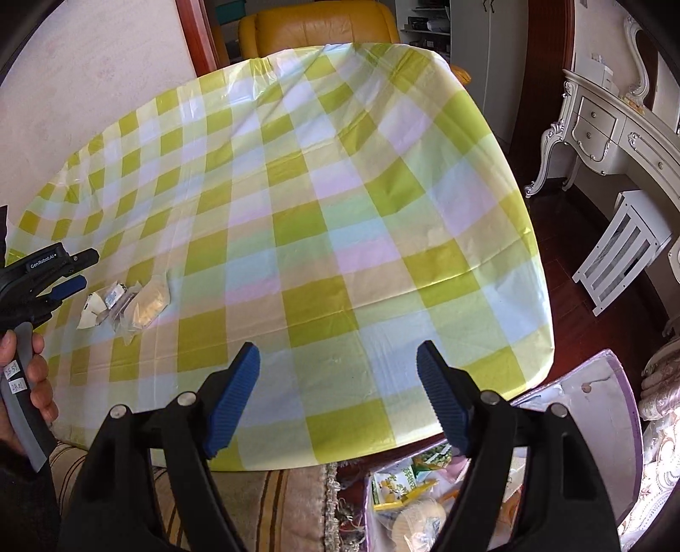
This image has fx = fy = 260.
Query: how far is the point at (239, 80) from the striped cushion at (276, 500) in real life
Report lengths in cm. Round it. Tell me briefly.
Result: It's about 65 centimetres.
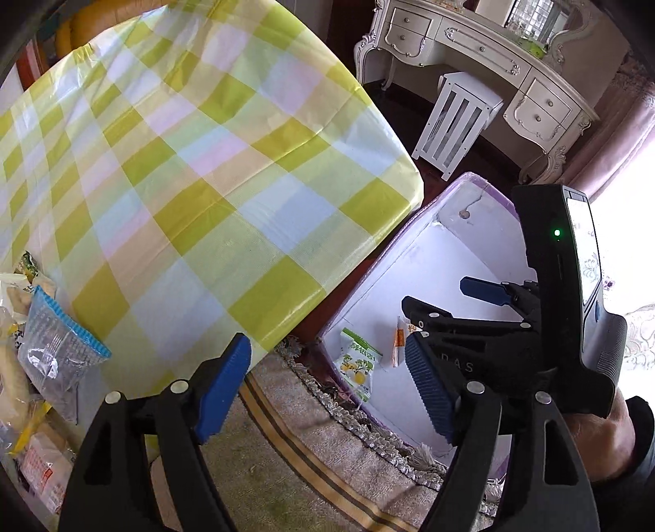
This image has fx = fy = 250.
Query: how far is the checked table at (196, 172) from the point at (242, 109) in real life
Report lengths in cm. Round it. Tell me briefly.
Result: It's about 10 centimetres.
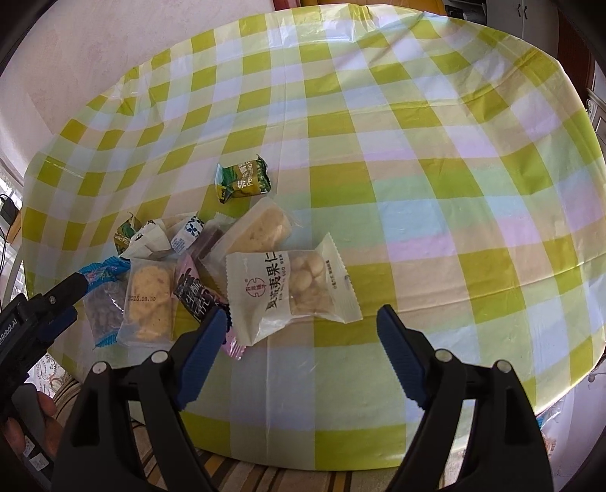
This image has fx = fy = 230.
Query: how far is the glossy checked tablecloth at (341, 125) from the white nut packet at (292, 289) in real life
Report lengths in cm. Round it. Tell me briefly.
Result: It's about 22 centimetres.
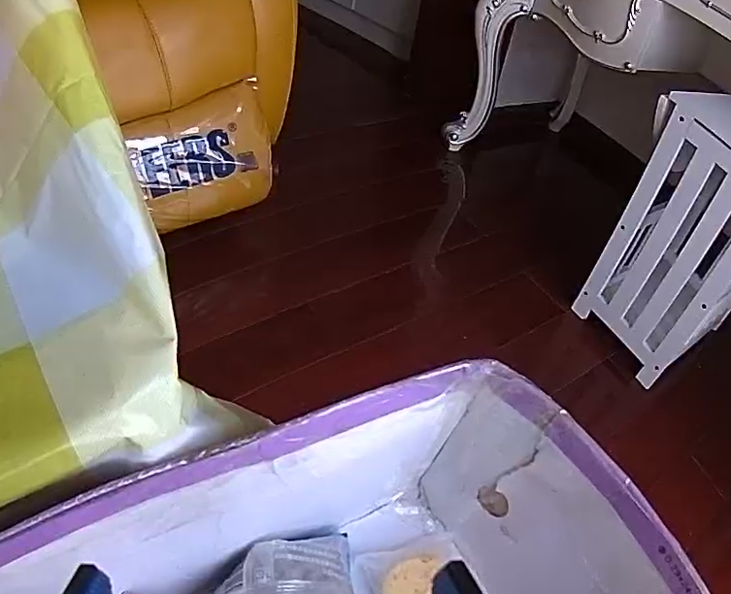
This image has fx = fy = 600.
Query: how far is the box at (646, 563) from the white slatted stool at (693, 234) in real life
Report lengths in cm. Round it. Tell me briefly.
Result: It's about 85 centimetres.
